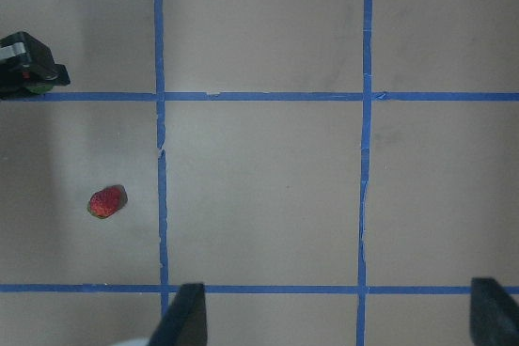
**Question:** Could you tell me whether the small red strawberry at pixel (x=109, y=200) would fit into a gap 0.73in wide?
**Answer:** No

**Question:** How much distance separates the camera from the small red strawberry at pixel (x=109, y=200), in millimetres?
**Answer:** About 506mm

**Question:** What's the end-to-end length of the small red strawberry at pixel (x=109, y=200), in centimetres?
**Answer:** About 4.5cm

